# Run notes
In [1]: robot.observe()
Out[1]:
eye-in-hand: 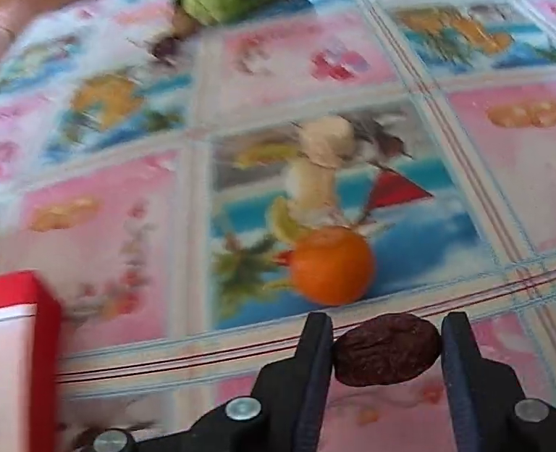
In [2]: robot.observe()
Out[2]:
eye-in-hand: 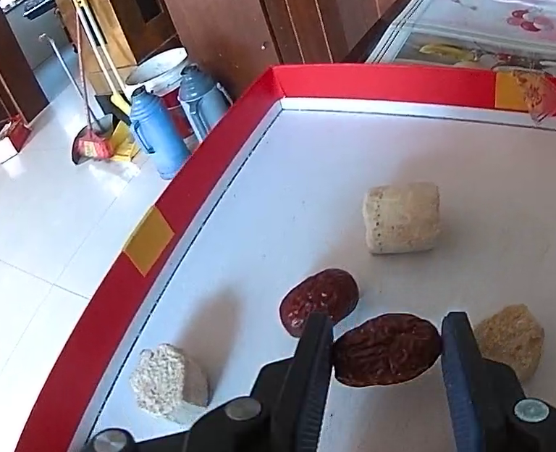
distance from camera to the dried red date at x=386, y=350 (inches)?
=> 4.4 inches
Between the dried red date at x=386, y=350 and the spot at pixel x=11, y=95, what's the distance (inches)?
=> 136.8 inches
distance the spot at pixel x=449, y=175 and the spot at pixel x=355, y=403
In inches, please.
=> 4.2 inches
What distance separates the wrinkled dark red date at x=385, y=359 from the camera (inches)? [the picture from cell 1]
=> 4.5 inches
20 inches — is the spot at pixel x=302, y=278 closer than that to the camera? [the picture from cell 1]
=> yes
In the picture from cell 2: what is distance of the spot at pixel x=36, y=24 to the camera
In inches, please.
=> 128.2 inches
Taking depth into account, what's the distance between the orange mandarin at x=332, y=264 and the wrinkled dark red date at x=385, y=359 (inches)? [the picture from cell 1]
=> 2.0 inches
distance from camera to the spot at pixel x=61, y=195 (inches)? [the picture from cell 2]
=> 75.2 inches
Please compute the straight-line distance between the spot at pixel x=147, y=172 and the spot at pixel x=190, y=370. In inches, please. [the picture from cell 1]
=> 5.0 inches
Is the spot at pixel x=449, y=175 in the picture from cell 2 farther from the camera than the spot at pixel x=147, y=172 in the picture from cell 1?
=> no
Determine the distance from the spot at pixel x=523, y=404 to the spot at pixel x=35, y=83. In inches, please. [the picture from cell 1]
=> 18.3 inches
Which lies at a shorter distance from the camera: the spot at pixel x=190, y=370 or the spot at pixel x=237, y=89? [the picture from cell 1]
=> the spot at pixel x=190, y=370
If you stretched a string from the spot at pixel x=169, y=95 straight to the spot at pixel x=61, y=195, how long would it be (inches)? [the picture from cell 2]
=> 30.7 inches
